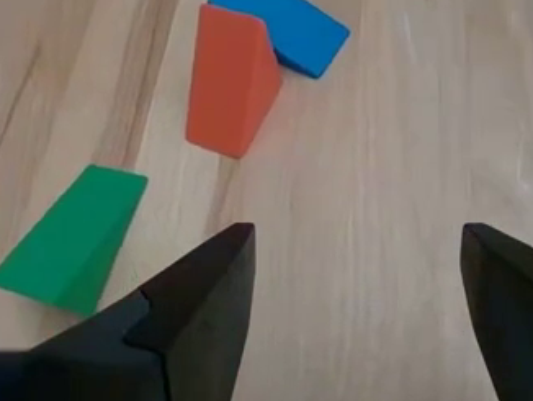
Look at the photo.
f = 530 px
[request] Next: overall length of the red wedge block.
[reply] around 0.057 metres
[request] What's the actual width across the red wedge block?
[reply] Something like 0.037 metres.
